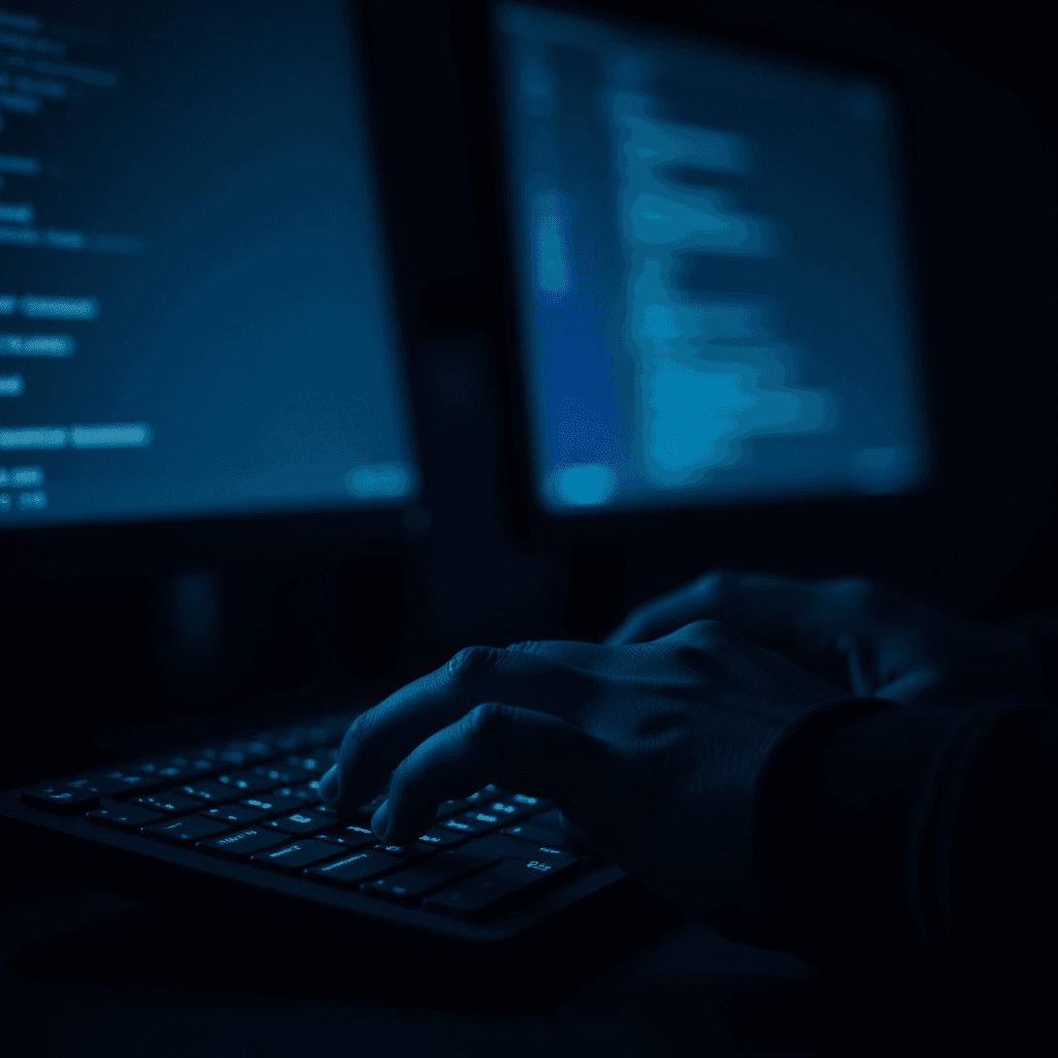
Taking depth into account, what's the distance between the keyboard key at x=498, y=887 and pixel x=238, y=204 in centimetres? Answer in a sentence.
distance from the keyboard key at x=498, y=887 to pixel x=238, y=204 is roughly 25.5 centimetres
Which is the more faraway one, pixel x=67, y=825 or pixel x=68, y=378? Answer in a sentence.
From the camera's viewpoint, the farther of pixel x=67, y=825 and pixel x=68, y=378 is pixel x=68, y=378.
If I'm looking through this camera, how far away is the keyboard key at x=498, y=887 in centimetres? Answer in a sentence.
Measured from the camera, the keyboard key at x=498, y=887 is 36.2 centimetres away.
